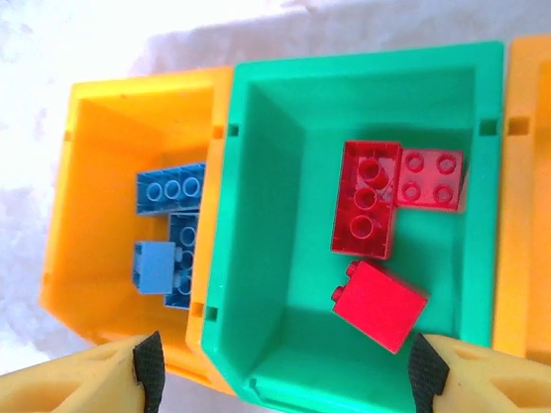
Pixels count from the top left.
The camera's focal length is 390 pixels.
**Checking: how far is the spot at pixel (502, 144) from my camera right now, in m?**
About 0.141 meters from the camera.

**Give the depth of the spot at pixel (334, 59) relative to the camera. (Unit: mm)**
Maybe 174 millimeters.

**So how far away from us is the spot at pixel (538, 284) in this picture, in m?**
Roughly 0.194 meters from the viewpoint.

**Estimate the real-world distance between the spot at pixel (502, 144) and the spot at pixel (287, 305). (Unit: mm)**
Approximately 158 millimeters.

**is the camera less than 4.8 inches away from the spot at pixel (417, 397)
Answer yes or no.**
yes

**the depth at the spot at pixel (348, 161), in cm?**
Roughly 22.3 centimeters.

